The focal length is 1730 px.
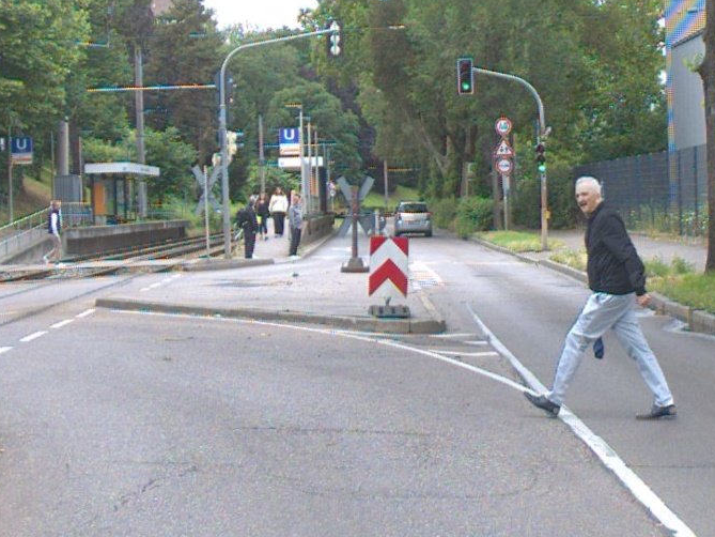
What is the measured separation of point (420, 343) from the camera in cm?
1937

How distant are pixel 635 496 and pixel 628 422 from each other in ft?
10.7

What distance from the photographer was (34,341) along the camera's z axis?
19791 mm

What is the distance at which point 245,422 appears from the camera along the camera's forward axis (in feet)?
40.2

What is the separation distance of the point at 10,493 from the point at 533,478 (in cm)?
290

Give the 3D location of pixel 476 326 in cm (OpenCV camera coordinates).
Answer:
(156, 72, 2257)

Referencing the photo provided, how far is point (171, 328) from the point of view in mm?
21613

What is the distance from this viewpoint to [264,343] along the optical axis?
1914 cm

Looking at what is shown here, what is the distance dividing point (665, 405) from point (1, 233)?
51.4 m

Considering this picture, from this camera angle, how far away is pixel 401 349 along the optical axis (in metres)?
18.6

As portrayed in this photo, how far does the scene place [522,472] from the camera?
10104 millimetres

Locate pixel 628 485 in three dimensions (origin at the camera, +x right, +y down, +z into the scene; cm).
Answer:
(151, 114, 960)

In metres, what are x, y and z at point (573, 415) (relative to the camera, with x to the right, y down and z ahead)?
(1.61, 1.04, 12.87)

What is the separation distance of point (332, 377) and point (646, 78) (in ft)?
214

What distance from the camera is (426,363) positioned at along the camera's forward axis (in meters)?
17.1

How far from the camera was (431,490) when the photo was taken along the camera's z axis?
31.0ft

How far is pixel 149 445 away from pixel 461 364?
643 centimetres
